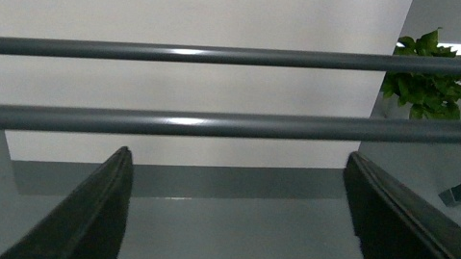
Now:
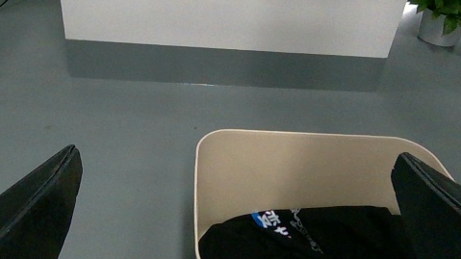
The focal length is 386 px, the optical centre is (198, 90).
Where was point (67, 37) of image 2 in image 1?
[13, 158]
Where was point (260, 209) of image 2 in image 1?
out of view
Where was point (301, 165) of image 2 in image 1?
out of view
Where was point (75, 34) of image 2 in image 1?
[21, 155]
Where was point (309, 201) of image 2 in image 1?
out of view
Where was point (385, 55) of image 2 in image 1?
hidden
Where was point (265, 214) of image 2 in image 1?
out of view
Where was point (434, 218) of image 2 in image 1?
on the gripper
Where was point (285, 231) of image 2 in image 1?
out of view
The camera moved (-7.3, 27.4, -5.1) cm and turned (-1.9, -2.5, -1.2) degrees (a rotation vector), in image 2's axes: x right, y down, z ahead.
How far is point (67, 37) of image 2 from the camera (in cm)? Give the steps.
Match in image 1: (13, 158)
Lens distortion: small
Without the rotation = (13, 158) rotated by (1.9, 2.5, 1.2) degrees = (33, 140)
Shift in y = 140 - 37 = 103 px
Pixels from centre = 140 - 90 = 50 px
Depth = (focal length × move down - pixels from centre × move ahead) / shift = (386 × 27.4 - 50 × (-5.1)) / 103 = (10576.4 - (-255)) / 103 = 10831.4 / 103 = 105.2 cm
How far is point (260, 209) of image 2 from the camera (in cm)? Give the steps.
Match in image 1: out of view, so can't triangulate
Depth ≈ 67.5 cm
